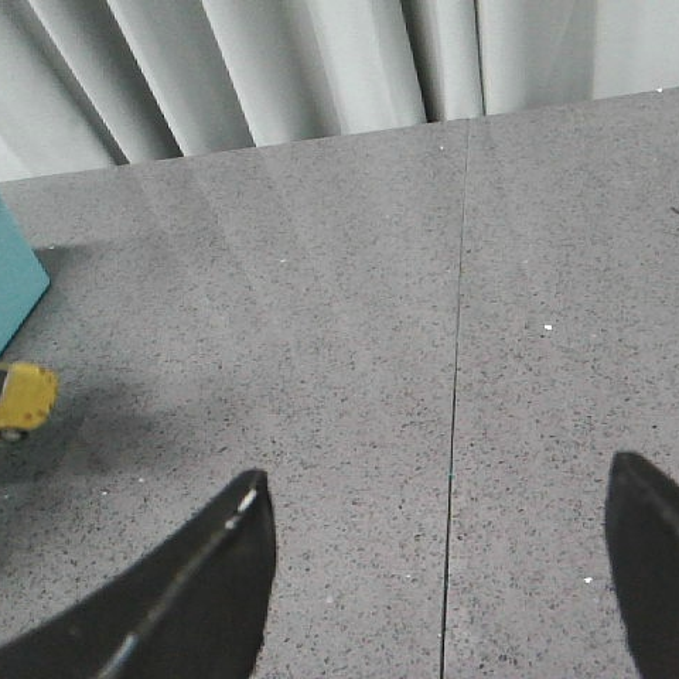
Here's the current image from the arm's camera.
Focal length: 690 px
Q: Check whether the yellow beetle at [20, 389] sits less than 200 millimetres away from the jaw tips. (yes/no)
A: No
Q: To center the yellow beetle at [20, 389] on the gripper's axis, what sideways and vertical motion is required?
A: Left by 251 millimetres / down by 114 millimetres
